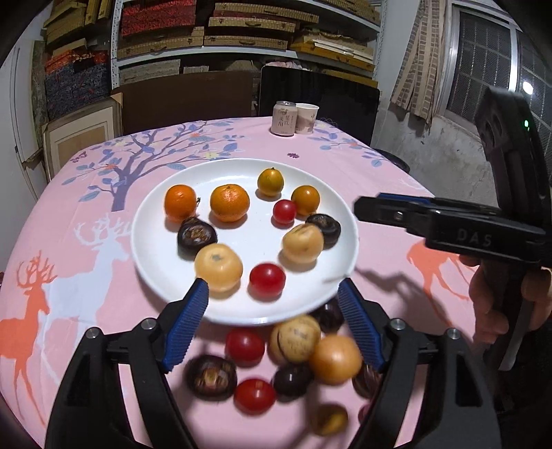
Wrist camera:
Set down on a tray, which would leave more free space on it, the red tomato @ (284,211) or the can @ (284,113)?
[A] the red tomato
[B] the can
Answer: A
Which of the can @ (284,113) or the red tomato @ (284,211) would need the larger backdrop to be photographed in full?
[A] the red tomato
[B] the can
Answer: B
